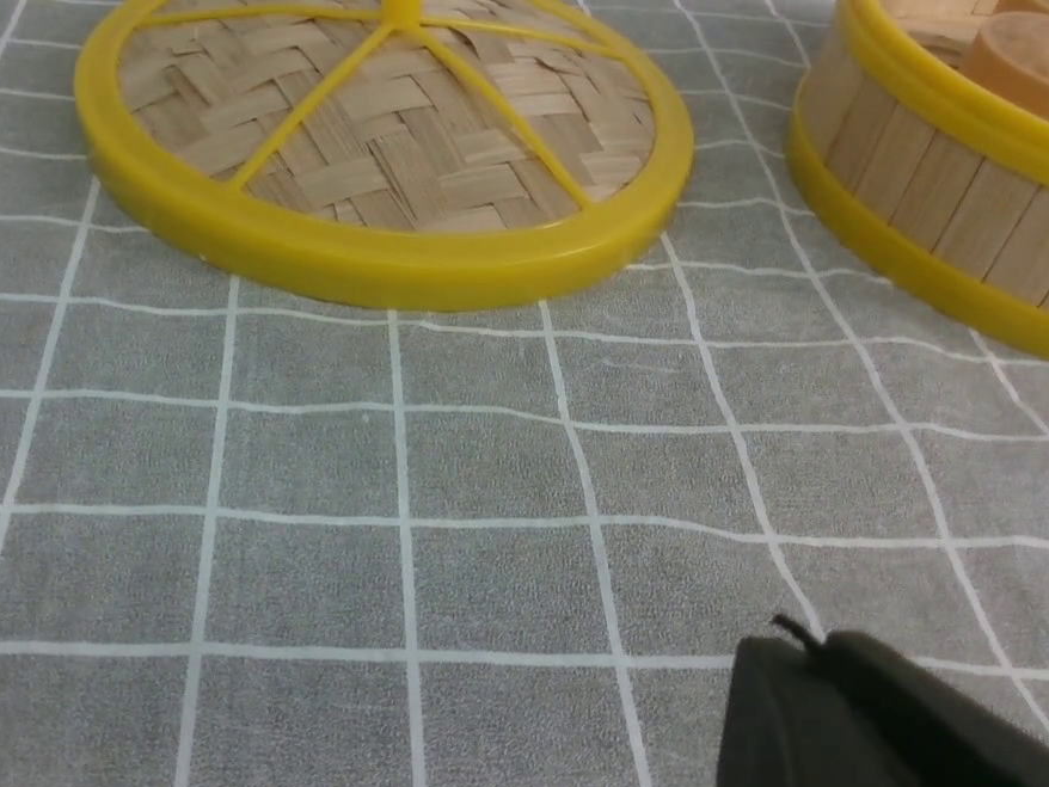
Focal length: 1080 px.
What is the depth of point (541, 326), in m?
0.326
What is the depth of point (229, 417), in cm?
28.1
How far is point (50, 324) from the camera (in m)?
0.298
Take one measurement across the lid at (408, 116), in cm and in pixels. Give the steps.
Real span ≈ 18.3 cm
Edges: (134, 116), (652, 116)
Apparent span = 652 - 134 = 518 px
